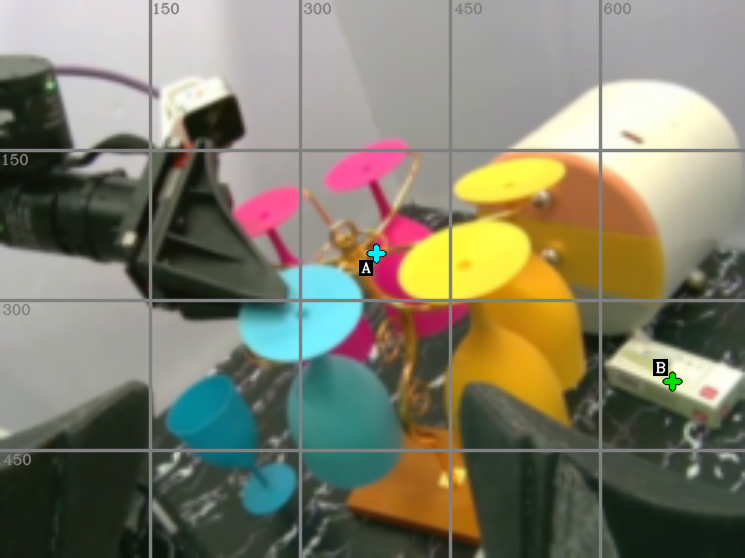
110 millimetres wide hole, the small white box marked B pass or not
yes
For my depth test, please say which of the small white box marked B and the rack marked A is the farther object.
the small white box
